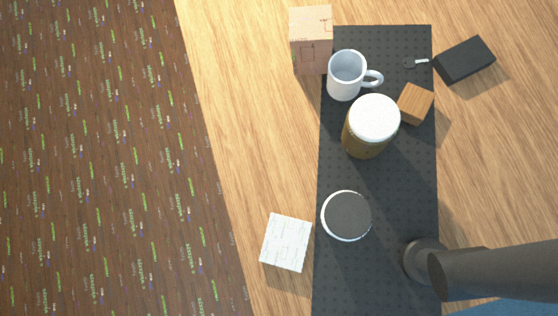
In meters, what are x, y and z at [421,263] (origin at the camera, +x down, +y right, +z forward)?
(0.162, 0.219, 0.473)

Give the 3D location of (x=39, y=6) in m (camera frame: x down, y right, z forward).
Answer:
(-0.777, -1.225, 1.572)

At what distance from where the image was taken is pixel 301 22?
1.732 feet

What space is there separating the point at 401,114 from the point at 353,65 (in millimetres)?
129

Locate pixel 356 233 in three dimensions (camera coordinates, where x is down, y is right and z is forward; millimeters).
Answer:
(113, 117, 462)

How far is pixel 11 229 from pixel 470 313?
70.58 inches

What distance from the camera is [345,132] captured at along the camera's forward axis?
0.520 meters

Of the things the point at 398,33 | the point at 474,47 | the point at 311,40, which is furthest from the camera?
the point at 398,33

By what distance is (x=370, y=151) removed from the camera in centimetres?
52.2

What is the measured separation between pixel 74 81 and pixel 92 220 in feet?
2.181

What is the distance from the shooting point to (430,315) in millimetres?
517

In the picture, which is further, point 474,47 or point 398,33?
point 398,33

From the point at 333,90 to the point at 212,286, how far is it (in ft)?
3.048

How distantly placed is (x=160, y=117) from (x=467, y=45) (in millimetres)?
1174

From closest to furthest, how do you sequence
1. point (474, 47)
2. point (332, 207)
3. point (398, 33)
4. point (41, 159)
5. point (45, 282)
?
point (332, 207) → point (474, 47) → point (398, 33) → point (45, 282) → point (41, 159)

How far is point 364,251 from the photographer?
551 mm

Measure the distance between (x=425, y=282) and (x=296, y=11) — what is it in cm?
50.2

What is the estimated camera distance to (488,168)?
557mm

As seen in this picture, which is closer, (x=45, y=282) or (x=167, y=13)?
(x=45, y=282)

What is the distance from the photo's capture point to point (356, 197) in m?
0.473

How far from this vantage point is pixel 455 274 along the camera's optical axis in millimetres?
358

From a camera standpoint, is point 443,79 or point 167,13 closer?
point 443,79

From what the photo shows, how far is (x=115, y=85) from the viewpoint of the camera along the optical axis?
1.418 m
